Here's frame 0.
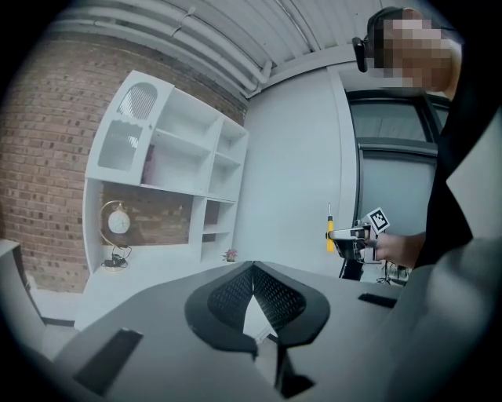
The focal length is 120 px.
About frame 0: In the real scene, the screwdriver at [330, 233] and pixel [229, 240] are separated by 85.2cm, point to point.
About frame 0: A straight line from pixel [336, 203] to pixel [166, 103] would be 141.1cm long.
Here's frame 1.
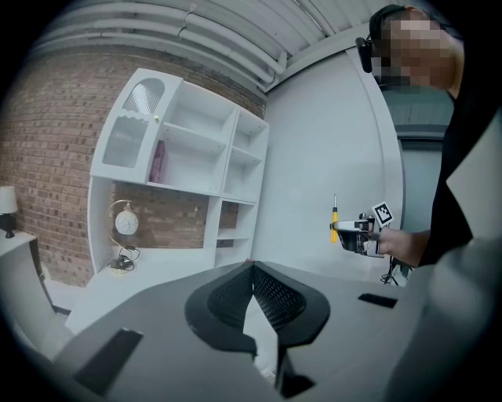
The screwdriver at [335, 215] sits 32.7cm from the camera.
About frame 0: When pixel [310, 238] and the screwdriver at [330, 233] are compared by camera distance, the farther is pixel [310, 238].
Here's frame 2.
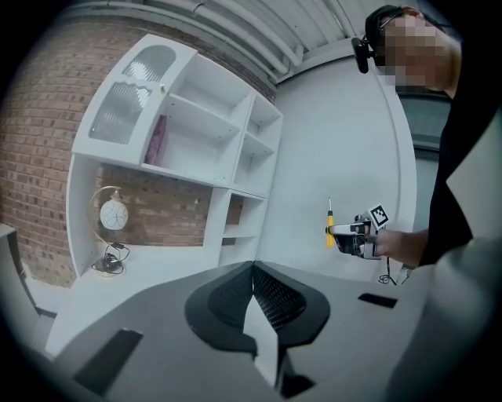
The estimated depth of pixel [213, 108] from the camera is 68.4cm.
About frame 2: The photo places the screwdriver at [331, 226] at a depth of 31.3cm.
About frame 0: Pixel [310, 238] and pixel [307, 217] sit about 15.3cm from each other.
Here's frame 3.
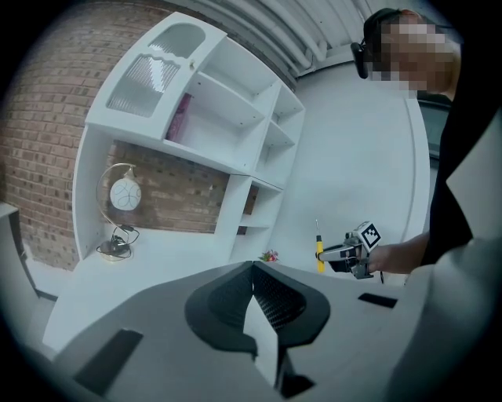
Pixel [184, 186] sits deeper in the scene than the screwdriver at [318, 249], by 37.2cm.
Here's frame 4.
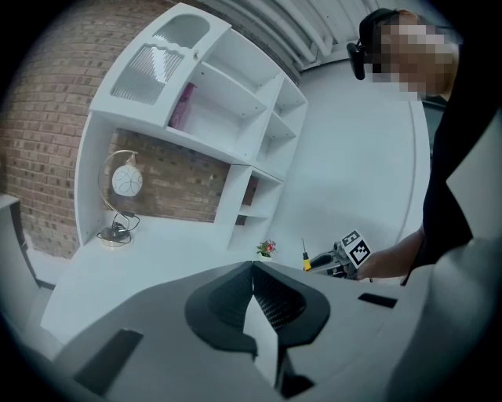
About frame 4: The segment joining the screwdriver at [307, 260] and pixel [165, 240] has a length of 67.9cm.
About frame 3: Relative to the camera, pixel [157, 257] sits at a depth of 47.0cm.
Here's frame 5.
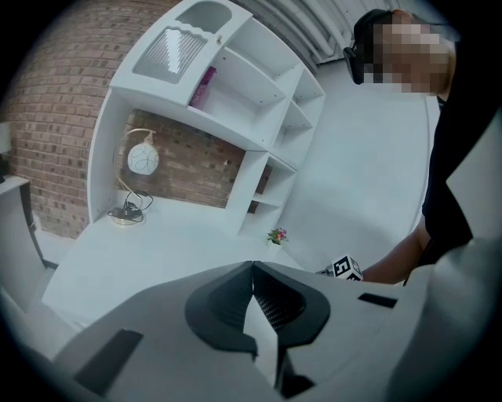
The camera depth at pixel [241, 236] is 72.4cm.
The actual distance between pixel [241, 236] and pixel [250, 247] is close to 10.6cm.
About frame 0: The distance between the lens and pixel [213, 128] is 84.6cm.
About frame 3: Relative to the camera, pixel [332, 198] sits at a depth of 69.5cm.
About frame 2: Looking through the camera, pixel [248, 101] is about 61.0cm away.
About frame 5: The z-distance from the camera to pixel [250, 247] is 64.0cm.
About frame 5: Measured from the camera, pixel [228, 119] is 62.1cm away.
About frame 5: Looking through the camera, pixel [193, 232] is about 56.2cm away.
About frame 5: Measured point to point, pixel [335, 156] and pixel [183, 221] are 110.2cm apart.
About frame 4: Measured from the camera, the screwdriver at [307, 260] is 30.9cm away.
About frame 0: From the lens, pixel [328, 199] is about 72.1cm away.
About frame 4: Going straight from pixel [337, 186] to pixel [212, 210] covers 90.3cm.
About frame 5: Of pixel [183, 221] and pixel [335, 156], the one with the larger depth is pixel [335, 156].
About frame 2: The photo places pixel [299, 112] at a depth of 89.9cm.
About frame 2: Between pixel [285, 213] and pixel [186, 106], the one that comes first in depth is pixel [186, 106].
